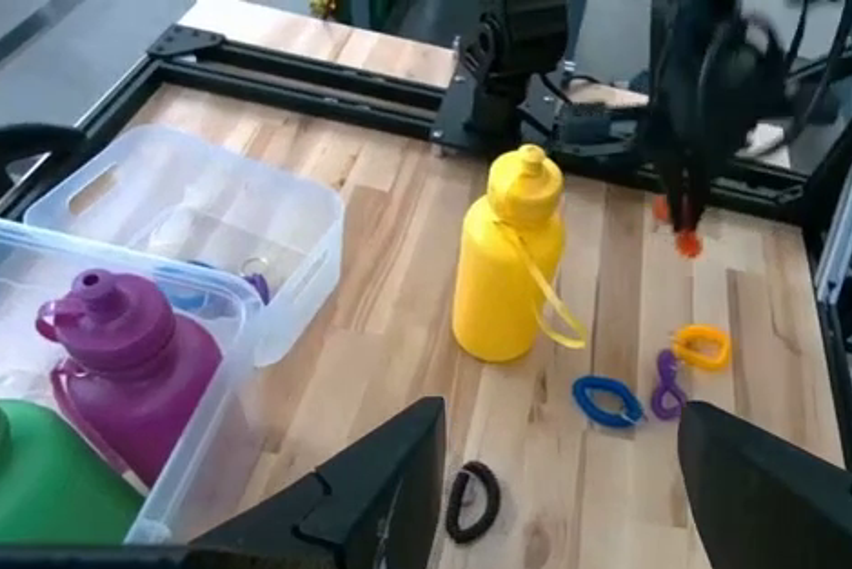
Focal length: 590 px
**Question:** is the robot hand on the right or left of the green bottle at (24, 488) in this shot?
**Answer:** right

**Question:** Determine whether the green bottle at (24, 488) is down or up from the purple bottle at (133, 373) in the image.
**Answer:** down

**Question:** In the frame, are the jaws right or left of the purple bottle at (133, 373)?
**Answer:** right

